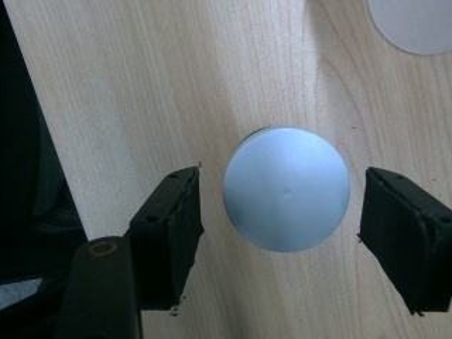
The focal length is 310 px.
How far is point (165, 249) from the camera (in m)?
0.07
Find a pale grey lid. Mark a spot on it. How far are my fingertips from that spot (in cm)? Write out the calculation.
Where the fingertips would meet: pixel (279, 187), depth ≈ 11.2 cm
Pale grey lid: pixel (287, 174), depth ≈ 9.4 cm
Forward = object depth − fingertip depth = 9.4 − 11.2 = -1.8 cm
Right of the fingertips ≈ 0.1 cm
Down from the fingertips ≈ -0.5 cm
Straight-line distance = √(forward² + right² + down²) = √((-1.8)² + 0.1² + (-0.5)²) = 1.9 cm
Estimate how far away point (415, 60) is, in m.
0.14
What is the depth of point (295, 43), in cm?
13.9
